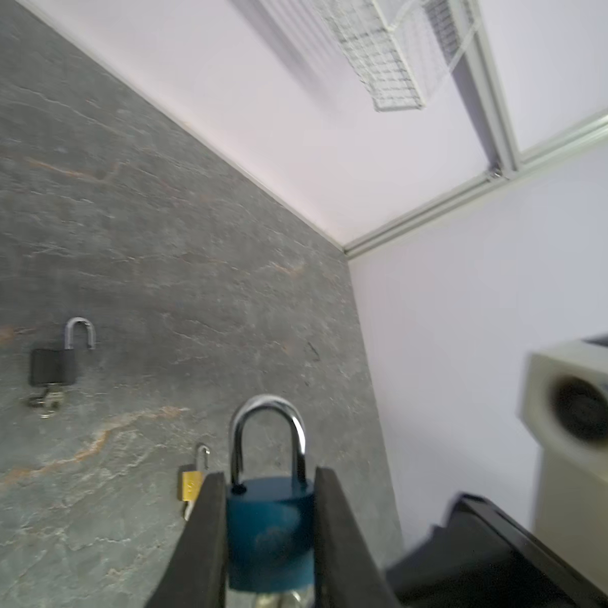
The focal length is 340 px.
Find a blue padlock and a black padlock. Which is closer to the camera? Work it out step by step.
Blue padlock: pixel (270, 526), depth ~ 7.3 cm
Black padlock: pixel (54, 366), depth ~ 28.4 cm
Depths: 7.3 < 28.4
Closer to the camera: blue padlock
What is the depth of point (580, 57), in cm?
53.2
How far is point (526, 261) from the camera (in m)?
0.68
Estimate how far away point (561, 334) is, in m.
0.62
